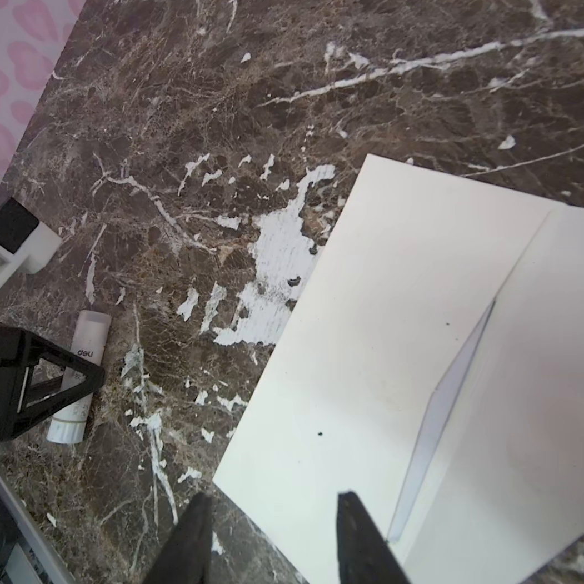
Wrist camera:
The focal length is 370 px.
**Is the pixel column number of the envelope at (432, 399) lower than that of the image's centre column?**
No

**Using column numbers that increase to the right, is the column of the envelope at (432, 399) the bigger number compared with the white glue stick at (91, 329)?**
Yes

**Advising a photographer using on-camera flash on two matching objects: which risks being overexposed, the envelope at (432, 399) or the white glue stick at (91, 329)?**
The envelope

